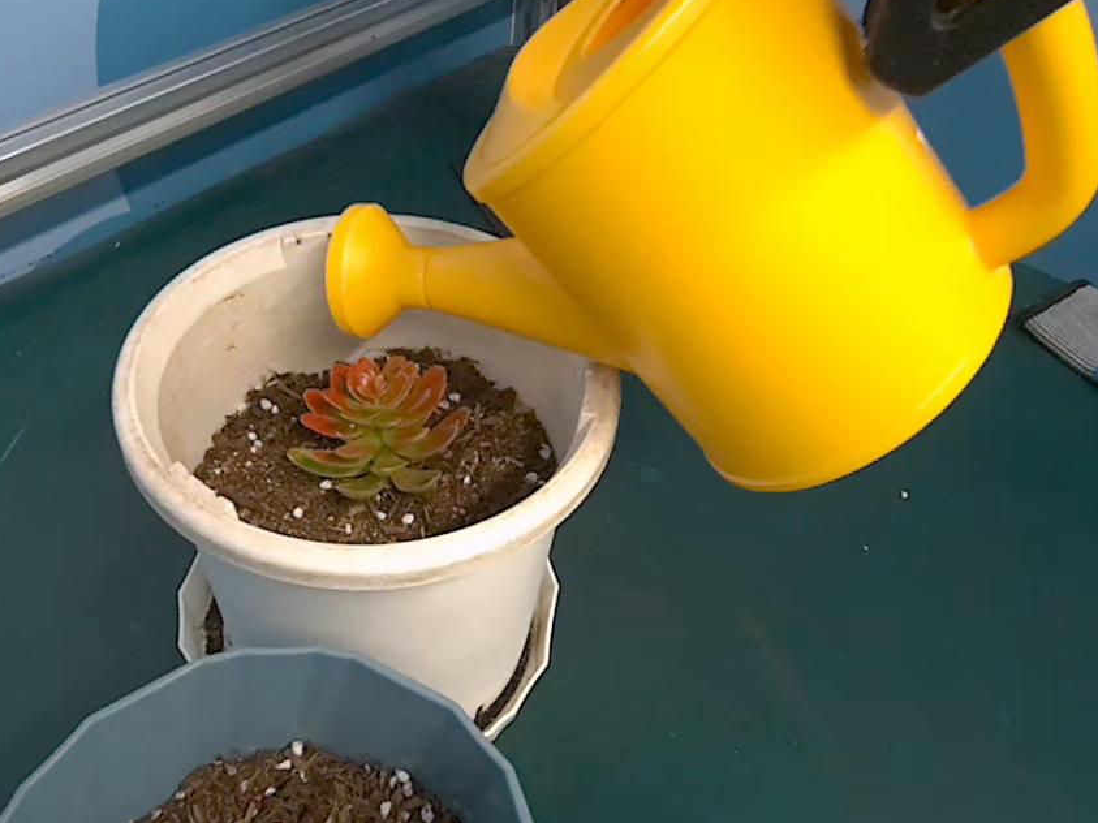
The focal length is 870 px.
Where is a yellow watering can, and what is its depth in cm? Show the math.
Pixel: (748, 248)
Edges: (563, 9), (942, 408)
Span in pixels = √((942 - 563)² + (408 - 9)²) = 550 px
Real span ≈ 13.8 cm
Distance = focal length × real span / span in pixels = 870 × 13.8 / 550 = 21.8 cm
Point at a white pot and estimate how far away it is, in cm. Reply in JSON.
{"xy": [426, 606], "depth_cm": 26.3}
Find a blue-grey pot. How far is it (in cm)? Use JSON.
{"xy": [235, 703], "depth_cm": 25.0}
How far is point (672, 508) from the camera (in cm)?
44.0
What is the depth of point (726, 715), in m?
0.37
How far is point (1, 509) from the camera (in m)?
0.42
